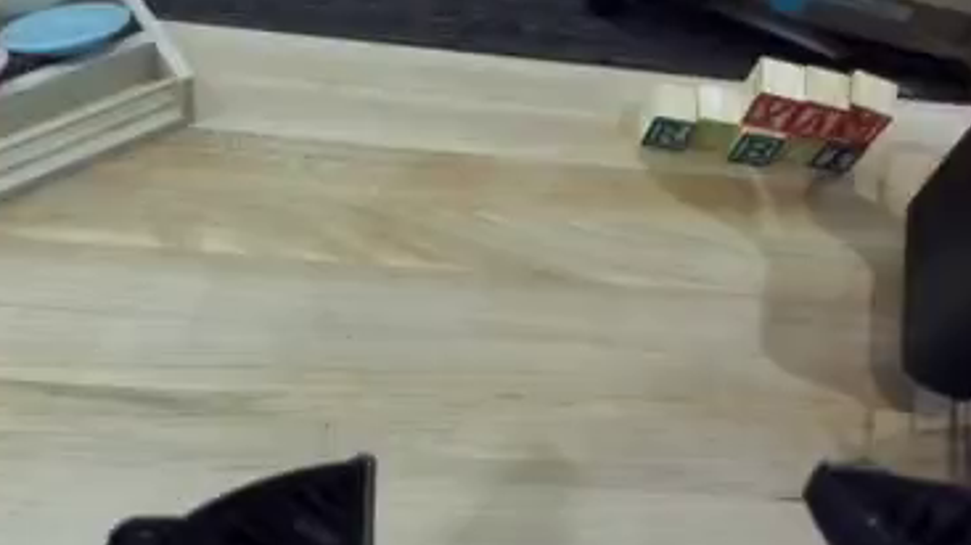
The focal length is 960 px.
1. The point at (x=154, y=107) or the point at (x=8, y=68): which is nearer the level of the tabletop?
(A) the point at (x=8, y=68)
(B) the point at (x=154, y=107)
(B)
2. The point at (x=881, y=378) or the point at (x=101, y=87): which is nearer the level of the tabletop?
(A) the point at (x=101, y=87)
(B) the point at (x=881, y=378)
(B)
